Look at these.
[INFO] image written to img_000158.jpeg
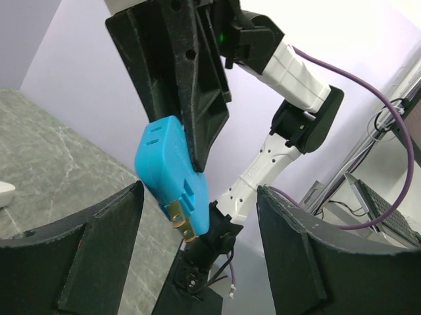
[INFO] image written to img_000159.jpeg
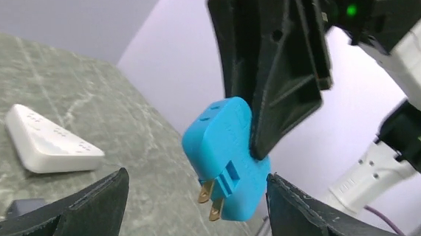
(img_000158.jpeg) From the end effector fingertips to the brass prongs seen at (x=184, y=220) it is 0.021 m.
